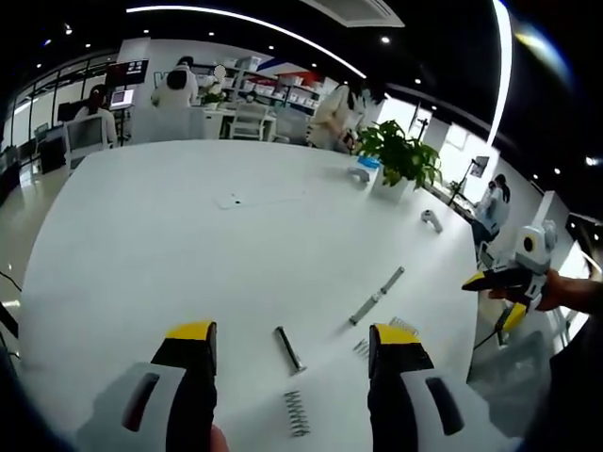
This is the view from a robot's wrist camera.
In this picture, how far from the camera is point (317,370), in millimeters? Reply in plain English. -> Looking through the camera, point (317,370) is about 185 mm away.
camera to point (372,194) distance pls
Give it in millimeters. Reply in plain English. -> From where the picture was taken, point (372,194) is about 776 mm away.
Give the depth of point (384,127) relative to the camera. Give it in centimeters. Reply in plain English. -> The depth of point (384,127) is 68 cm.
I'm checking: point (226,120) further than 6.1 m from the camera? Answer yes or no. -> no
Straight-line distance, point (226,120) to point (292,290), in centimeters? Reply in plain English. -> Between point (226,120) and point (292,290), the distance is 301 cm.
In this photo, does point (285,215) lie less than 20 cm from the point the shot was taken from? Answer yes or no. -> no
